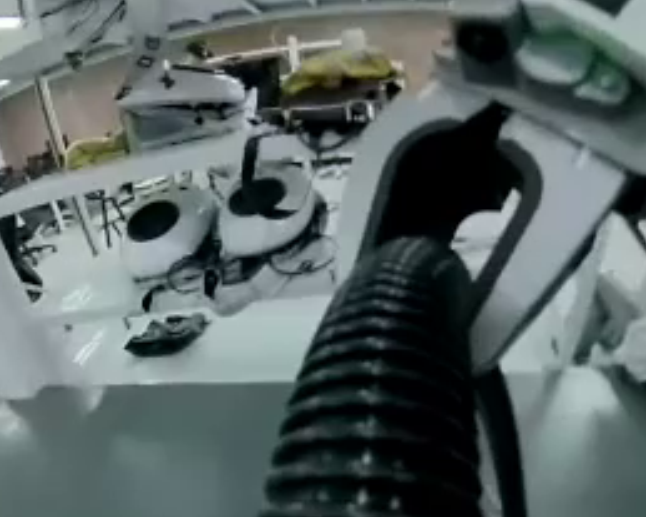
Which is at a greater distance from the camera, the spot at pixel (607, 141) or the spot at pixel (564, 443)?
the spot at pixel (564, 443)

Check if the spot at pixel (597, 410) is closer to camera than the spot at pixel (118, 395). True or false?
true

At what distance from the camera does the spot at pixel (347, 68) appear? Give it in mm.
roughly 867 millimeters

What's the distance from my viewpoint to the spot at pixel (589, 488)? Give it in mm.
roughly 691 millimeters

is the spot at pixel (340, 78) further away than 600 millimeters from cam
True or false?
true

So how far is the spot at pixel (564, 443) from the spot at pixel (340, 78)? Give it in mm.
roughly 1106 millimeters

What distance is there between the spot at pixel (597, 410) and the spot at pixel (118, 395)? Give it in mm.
roughly 1611 millimeters

